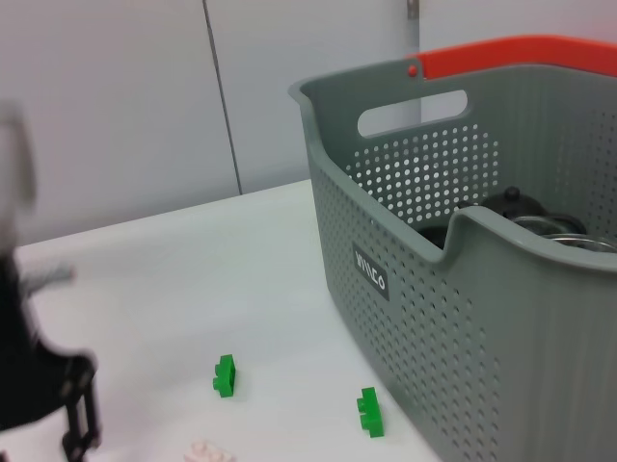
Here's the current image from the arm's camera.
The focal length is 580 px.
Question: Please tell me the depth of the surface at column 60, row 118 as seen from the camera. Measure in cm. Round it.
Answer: Around 69 centimetres.

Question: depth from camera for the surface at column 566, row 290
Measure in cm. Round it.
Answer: Around 21 centimetres.

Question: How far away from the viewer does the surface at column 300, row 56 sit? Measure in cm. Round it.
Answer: Around 74 centimetres.

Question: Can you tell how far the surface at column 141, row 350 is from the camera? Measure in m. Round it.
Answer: Around 0.50 metres.

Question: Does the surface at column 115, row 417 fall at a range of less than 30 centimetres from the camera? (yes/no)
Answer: No.

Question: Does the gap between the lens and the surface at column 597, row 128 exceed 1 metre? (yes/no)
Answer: No.

